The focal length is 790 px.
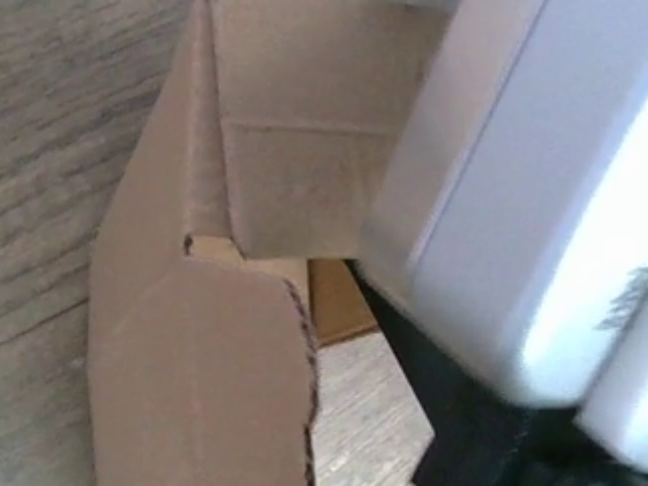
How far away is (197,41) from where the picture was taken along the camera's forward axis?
14.2 centimetres

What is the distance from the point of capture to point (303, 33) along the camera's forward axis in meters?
0.14

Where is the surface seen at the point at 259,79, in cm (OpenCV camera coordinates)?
(-1.1, -2.9, 14.1)

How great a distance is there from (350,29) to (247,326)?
6.1 centimetres

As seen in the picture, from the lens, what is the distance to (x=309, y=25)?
0.15 m

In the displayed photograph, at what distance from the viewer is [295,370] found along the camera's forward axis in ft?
0.34

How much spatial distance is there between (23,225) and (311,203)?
194 millimetres

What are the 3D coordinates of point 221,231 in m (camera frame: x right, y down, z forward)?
(-0.018, -0.002, 0.136)

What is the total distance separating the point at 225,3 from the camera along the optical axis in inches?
5.64

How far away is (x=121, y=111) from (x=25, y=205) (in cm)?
5.4

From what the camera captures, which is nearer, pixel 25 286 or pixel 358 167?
pixel 358 167

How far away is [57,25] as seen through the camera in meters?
0.31

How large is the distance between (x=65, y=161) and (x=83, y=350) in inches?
2.90

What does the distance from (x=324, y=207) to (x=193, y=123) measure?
0.03m

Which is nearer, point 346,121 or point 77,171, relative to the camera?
point 346,121

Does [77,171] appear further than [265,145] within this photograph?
Yes

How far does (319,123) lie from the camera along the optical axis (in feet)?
0.46

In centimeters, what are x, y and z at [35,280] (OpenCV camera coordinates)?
(-11.0, 1.4, 29.4)

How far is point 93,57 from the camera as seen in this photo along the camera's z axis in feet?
1.04

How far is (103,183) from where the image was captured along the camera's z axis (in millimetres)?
311
